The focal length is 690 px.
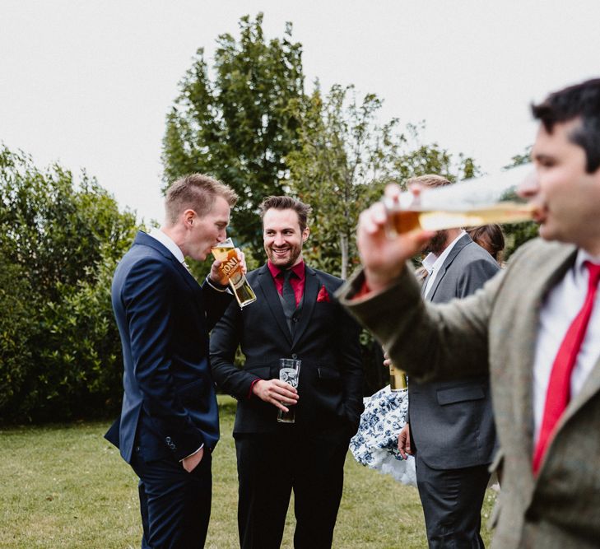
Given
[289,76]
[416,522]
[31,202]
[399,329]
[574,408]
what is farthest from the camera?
[289,76]

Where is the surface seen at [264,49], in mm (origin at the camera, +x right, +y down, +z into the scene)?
(-1144, -7263, 22250)

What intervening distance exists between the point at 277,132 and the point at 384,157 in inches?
371

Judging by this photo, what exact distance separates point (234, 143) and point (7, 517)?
16.6 metres

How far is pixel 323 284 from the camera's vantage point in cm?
468

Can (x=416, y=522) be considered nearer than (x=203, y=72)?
Yes

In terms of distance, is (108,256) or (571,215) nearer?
(571,215)

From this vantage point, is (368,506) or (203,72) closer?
(368,506)

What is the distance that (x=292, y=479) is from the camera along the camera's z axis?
4488 millimetres

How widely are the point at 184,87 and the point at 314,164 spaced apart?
36.1 ft

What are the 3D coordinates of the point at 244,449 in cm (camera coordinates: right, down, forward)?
(-35, 112, 438)

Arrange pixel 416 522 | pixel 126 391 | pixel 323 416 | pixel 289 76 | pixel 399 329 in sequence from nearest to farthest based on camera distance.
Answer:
pixel 399 329 → pixel 126 391 → pixel 323 416 → pixel 416 522 → pixel 289 76

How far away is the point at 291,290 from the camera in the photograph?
466 centimetres

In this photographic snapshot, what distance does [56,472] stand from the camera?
9.03 m

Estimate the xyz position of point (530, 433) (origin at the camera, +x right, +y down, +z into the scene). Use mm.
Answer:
(542, 374, 1620)

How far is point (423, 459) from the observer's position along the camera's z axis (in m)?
3.77

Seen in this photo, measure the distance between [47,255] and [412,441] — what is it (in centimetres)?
1173

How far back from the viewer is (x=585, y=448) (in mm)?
1510

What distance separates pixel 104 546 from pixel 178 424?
3107mm

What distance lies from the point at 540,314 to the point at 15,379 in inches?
497

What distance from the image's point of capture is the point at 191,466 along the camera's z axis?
3.43 m

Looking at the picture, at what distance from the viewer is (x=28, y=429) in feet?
42.7

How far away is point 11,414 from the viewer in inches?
523
